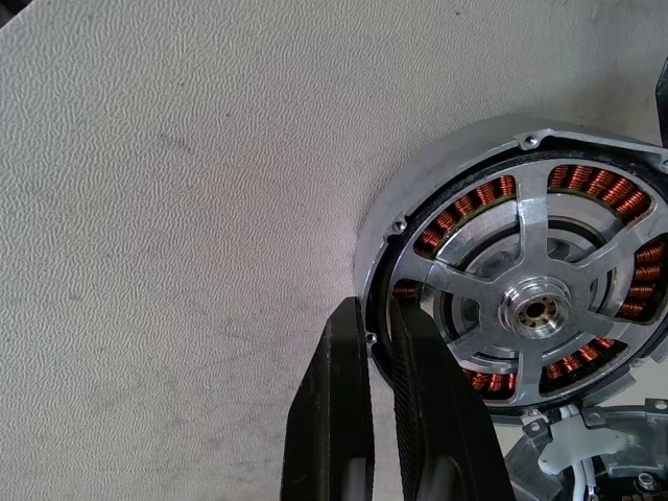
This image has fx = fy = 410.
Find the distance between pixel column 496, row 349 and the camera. About 10.7 cm
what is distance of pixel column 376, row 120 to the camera About 10.4 cm
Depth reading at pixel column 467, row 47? About 10.3 cm
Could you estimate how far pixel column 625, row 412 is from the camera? About 10.9 cm
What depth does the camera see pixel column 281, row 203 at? About 10.7 cm
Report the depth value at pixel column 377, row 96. About 10.2 cm
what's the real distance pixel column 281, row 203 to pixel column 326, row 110 About 2.6 cm
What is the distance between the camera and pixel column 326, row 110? About 10.0 cm
